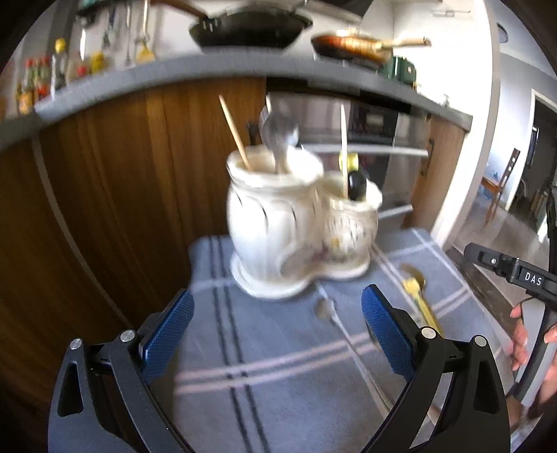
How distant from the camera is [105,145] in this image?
0.261 meters

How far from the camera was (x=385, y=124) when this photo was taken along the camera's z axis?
0.481m

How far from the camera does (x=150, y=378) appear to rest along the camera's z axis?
0.177 feet

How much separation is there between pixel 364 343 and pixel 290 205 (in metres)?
0.170

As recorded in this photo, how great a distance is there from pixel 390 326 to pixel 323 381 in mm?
139

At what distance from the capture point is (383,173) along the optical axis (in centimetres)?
58.3

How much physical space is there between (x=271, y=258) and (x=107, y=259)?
437 millimetres

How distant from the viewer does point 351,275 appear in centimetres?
25.2

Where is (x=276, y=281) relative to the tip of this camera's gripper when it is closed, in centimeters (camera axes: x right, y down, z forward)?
(-0.3, 2.0, 9.5)

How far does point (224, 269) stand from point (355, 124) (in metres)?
0.437

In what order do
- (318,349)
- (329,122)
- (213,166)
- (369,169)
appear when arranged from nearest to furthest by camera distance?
(318,349)
(213,166)
(329,122)
(369,169)

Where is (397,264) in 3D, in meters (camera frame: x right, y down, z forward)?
(0.186, 0.054, 0.297)

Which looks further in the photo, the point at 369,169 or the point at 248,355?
the point at 369,169

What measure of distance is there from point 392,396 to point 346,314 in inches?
4.55

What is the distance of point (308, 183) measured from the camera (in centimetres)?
16.2

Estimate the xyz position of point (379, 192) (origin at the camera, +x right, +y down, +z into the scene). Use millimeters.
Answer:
(115, -43, 224)

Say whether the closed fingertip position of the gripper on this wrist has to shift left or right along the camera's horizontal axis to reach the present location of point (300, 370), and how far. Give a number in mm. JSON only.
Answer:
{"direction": "right", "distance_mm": 22}

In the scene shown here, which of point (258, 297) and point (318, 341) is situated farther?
point (258, 297)

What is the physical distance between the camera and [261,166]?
0.685ft

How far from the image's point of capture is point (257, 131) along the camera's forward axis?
373 mm

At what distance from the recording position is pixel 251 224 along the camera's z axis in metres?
0.177

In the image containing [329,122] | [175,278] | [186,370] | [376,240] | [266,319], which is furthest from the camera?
[175,278]

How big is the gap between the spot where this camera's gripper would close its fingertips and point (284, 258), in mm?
63

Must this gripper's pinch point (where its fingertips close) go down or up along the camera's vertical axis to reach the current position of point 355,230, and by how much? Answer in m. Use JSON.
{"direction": "up", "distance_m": 0.035}

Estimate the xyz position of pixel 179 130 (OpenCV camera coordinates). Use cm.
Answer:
(-17.3, -17.2, 31.4)

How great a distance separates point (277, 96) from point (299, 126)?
8.0 centimetres

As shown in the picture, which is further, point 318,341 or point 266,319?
point 266,319
